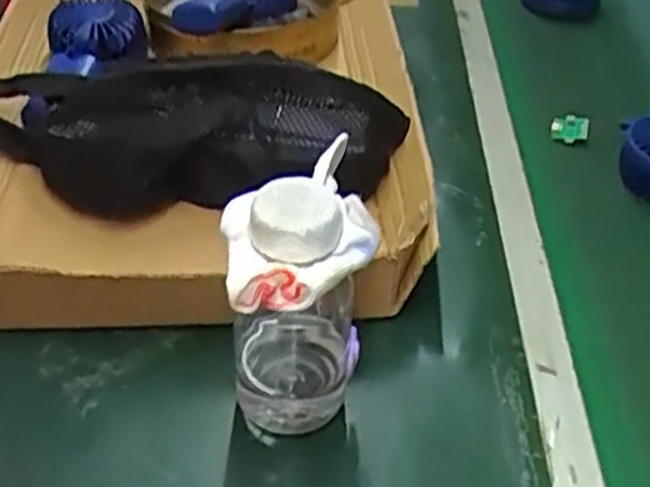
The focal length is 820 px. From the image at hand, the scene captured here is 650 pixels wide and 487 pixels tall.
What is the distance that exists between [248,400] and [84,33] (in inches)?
15.09

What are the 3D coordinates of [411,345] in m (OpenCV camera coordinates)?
(0.055, 0.065, 0.522)

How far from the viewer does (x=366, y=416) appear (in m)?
0.478

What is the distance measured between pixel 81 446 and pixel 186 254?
0.625ft

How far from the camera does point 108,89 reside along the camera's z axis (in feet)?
1.919

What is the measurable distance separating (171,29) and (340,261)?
1.217ft

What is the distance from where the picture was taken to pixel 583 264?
0.720 meters

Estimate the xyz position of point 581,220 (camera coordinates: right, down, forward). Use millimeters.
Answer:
(225, -20, 720)

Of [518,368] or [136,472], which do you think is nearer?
[136,472]

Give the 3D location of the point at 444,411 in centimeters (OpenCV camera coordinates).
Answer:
(6.9, 9.8, 47.6)

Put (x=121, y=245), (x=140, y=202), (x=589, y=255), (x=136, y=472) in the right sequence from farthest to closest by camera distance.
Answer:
(x=589, y=255) → (x=121, y=245) → (x=140, y=202) → (x=136, y=472)

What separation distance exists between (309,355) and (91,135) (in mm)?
237

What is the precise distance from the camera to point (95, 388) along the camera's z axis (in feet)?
1.572

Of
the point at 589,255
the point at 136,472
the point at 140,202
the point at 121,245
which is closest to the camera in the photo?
the point at 136,472

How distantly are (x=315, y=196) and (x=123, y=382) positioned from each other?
0.185m

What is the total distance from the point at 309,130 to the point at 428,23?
0.927ft

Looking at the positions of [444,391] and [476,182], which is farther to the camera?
[476,182]

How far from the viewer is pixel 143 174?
0.555m

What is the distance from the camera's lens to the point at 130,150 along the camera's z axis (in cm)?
56.5

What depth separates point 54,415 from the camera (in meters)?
0.465

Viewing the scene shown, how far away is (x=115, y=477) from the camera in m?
0.439

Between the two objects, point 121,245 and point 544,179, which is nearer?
point 121,245

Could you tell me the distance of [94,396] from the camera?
474 mm
